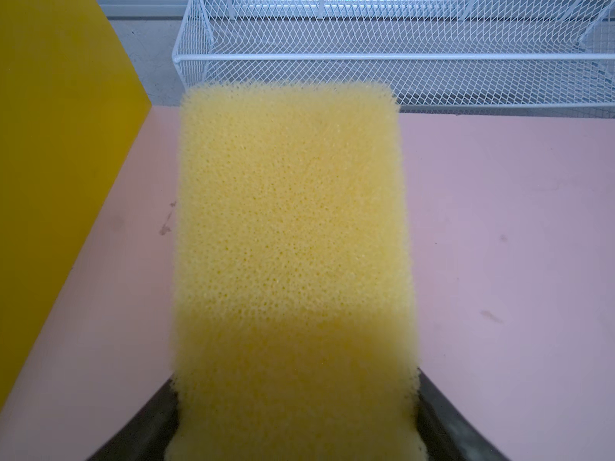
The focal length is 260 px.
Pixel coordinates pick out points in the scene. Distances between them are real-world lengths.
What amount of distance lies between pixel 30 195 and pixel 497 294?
0.196 metres

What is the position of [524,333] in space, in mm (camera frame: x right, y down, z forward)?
(89, 39, 112)

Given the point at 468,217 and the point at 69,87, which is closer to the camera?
the point at 69,87

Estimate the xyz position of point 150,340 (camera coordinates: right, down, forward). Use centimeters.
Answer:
(-6.3, 4.1, 10.3)

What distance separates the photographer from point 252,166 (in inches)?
2.68

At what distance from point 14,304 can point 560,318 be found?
0.216 meters

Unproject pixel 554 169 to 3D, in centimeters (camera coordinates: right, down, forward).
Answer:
(14.4, -3.3, 15.5)

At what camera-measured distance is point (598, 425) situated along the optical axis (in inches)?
3.89

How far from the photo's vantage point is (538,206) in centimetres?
14.3

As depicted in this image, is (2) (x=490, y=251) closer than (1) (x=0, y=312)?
No

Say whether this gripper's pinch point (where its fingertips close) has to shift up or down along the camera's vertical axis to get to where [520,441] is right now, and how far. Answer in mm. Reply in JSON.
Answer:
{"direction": "down", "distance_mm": 21}

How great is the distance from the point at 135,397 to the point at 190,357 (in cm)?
5.3

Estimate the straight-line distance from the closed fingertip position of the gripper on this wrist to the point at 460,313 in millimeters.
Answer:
73

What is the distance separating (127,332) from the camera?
0.103m

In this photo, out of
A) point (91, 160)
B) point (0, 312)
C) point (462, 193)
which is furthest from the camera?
point (462, 193)

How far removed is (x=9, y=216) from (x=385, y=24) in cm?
34.1

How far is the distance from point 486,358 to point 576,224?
89 mm

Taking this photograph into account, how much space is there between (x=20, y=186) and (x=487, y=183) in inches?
8.49

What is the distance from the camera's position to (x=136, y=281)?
0.371 ft

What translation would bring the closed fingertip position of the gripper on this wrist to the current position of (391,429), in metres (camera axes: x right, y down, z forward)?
(0.025, -0.001, -0.029)

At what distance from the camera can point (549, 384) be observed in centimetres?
10.4

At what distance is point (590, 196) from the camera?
0.483 feet

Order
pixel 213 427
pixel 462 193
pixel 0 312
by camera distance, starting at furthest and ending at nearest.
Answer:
pixel 462 193 > pixel 0 312 > pixel 213 427

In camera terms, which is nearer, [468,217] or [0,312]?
[0,312]

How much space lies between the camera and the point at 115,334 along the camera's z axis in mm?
103

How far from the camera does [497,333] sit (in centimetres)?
11.2

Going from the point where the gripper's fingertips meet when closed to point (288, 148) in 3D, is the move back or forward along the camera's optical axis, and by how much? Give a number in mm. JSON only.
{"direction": "back", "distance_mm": 27}
